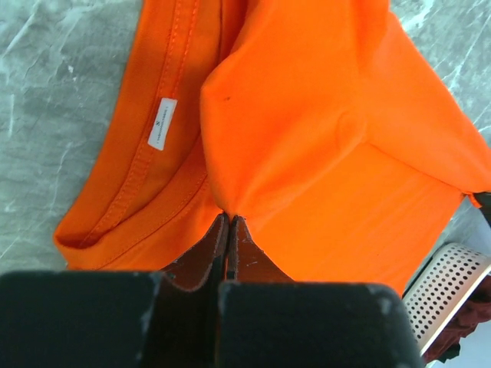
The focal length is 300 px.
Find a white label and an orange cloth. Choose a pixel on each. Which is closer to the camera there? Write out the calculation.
White label: at (167, 103), depth ≈ 16.0 cm
Orange cloth: at (316, 129), depth ≈ 23.1 cm
Depths: 16.0 < 23.1
Answer: white label
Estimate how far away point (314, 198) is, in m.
0.291
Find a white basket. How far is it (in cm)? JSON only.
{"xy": [456, 270], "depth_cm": 55.7}
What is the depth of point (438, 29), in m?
0.280
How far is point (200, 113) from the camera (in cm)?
17.5
